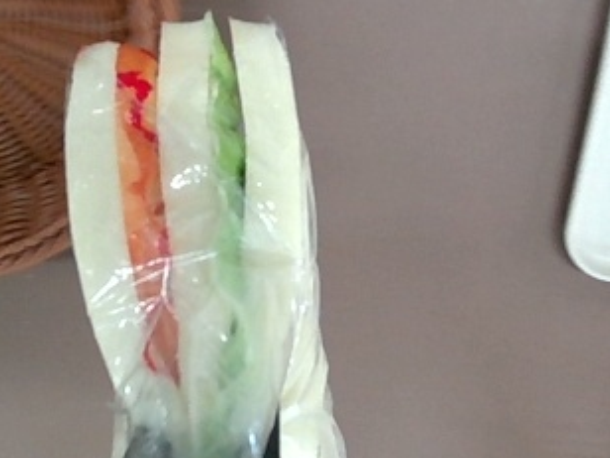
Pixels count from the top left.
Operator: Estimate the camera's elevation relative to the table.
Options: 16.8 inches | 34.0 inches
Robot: 16.8 inches
